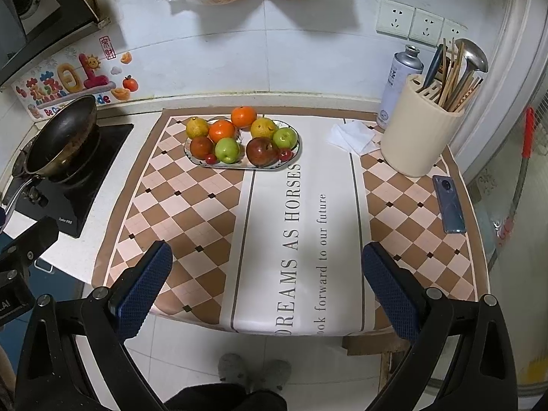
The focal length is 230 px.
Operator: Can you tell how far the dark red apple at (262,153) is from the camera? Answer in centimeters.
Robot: 48.3 cm.
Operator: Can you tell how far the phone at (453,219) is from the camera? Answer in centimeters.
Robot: 41.0 cm.
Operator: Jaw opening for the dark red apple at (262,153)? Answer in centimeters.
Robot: 6.9 cm.
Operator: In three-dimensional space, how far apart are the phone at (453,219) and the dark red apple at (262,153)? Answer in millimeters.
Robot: 476 mm.
